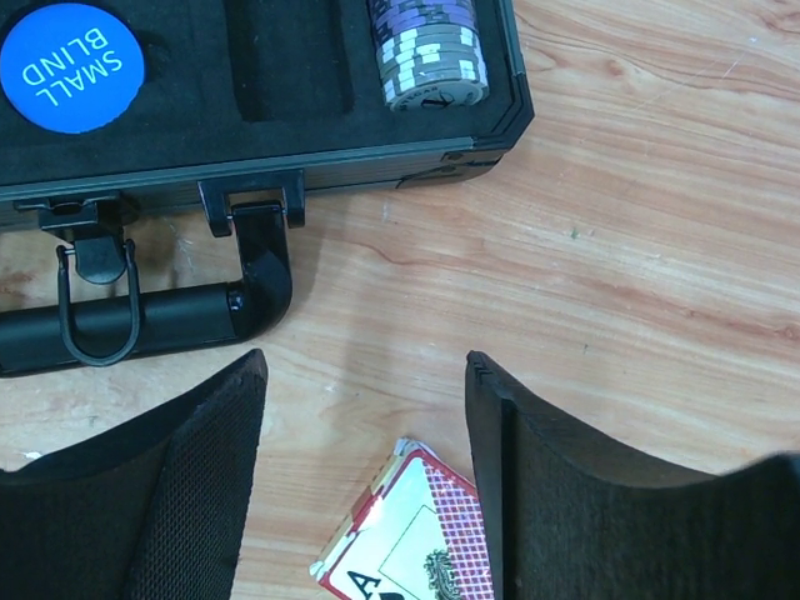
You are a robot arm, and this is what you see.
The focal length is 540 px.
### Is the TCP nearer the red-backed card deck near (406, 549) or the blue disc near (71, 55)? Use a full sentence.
When the red-backed card deck near (406, 549) and the blue disc near (71, 55) are compared by distance to the fingertips, the closer is the red-backed card deck.

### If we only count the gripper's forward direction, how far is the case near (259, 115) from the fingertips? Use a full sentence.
Measured along the approach axis, the fingertips are short of the case near (259, 115) by 101 mm.

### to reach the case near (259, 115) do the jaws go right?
No.

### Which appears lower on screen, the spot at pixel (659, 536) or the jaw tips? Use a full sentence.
The spot at pixel (659, 536) is lower in the picture.

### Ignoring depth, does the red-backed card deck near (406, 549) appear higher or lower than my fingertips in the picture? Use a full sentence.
The red-backed card deck near (406, 549) is lower in the picture.

